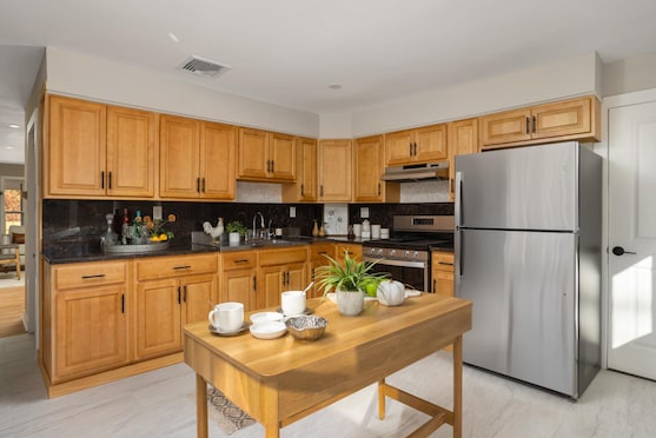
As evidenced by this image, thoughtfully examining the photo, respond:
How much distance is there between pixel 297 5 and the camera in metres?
2.33

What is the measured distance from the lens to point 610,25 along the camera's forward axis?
8.41 ft

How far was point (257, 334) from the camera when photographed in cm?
141

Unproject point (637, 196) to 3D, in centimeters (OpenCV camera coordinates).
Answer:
(242, -18, 307)

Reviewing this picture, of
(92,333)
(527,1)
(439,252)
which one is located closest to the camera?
(527,1)

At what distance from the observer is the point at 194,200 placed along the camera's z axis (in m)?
3.70

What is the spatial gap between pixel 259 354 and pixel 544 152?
244cm

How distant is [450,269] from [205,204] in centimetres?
255

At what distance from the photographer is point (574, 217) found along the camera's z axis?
261 centimetres

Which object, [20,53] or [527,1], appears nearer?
[527,1]

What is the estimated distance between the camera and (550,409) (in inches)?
100

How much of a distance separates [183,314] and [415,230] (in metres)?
2.57

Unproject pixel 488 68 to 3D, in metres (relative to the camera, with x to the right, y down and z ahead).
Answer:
(1.34, -1.26, 3.29)

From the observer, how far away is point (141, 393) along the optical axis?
2.75m

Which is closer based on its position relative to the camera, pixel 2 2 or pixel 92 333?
pixel 2 2

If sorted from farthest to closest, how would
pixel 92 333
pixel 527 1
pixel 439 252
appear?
pixel 439 252
pixel 92 333
pixel 527 1

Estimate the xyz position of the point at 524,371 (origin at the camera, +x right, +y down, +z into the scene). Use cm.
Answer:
(143, 111, 284)

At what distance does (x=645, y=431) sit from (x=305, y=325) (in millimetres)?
2264

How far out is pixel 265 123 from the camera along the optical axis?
167 inches

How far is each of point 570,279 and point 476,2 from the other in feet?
6.13

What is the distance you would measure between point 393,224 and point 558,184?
6.97 ft

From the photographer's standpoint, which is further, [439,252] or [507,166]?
[439,252]

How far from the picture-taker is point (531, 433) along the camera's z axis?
2.26 meters
